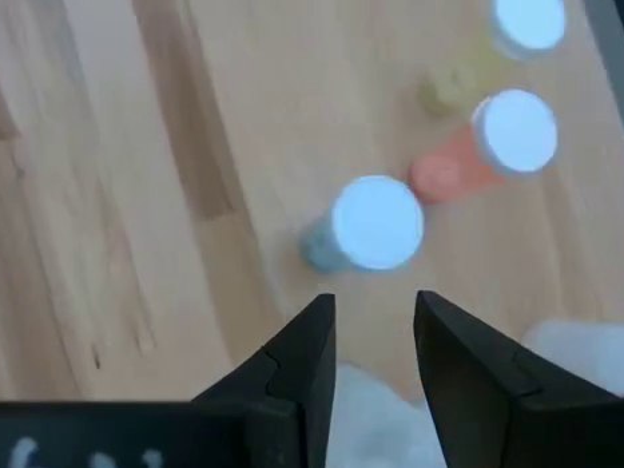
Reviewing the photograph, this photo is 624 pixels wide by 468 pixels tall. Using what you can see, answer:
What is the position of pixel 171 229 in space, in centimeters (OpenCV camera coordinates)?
(-9.7, -0.3, 30.8)

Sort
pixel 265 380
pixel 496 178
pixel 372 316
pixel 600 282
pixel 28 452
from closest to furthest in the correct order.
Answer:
pixel 28 452, pixel 265 380, pixel 496 178, pixel 372 316, pixel 600 282

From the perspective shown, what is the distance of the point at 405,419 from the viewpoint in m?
0.112

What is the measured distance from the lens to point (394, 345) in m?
0.175

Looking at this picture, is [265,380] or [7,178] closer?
[265,380]

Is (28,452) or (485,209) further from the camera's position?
(485,209)

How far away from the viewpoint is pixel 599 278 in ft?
0.648

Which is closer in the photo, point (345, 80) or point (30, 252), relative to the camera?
point (345, 80)

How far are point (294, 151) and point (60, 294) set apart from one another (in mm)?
198

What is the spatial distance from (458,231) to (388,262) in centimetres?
8.5

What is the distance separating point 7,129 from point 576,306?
1.164ft

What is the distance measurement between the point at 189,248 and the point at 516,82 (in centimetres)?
22.7

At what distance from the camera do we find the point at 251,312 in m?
0.311

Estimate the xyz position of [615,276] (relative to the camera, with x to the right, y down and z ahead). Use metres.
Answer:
(0.146, 0.020, 0.200)

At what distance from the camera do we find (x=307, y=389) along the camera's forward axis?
63mm

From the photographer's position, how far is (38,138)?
0.979 feet

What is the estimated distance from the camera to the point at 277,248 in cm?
32.0

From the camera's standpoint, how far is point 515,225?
19.2 centimetres

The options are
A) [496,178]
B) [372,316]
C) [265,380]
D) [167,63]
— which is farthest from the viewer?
[167,63]

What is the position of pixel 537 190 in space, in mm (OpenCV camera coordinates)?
(106, -20, 197)

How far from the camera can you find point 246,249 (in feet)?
1.037

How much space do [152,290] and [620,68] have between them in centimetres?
173.7

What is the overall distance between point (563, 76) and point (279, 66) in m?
0.139
